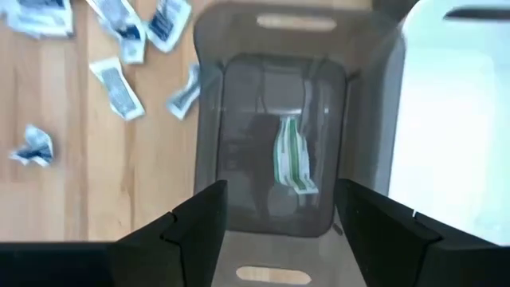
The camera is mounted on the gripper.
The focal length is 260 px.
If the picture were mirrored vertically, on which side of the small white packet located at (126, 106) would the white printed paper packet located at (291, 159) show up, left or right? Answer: right
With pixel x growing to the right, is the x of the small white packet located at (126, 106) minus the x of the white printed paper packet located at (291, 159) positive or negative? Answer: negative
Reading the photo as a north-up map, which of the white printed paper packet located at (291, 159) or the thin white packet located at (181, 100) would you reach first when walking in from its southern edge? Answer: the white printed paper packet
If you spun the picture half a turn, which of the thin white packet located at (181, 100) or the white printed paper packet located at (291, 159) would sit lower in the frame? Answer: the thin white packet
